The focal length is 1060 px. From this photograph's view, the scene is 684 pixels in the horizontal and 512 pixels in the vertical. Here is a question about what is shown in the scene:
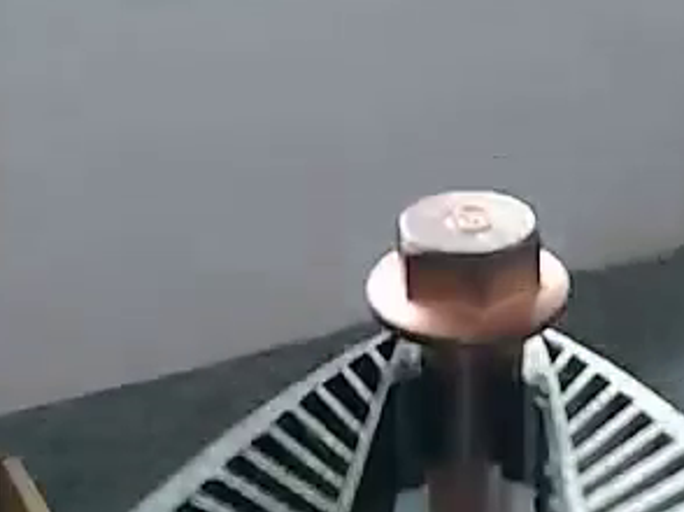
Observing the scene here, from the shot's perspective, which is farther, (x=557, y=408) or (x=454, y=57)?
(x=454, y=57)

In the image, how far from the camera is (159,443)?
46.5 cm

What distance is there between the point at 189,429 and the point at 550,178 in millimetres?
261

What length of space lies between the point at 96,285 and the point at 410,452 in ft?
1.279

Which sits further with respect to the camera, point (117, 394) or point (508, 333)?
point (117, 394)

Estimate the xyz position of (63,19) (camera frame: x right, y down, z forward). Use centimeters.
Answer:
(-10.7, -9.2, 42.0)

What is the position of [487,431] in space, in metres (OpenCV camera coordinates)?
(0.016, 0.019, 0.114)

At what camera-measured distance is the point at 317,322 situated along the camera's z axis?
56.7cm

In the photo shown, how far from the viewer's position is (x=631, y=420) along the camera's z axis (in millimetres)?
102

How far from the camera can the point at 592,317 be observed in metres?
0.615

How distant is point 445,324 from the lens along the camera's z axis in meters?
0.108

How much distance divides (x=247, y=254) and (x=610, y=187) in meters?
0.249

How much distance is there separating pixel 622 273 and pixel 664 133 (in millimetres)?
95

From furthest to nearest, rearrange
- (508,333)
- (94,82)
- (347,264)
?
(347,264) → (94,82) → (508,333)

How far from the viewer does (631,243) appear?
68.2cm

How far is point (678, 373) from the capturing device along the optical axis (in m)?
0.568

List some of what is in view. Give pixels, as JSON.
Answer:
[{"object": "bolt", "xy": [468, 299]}]

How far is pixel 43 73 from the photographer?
1.402 ft
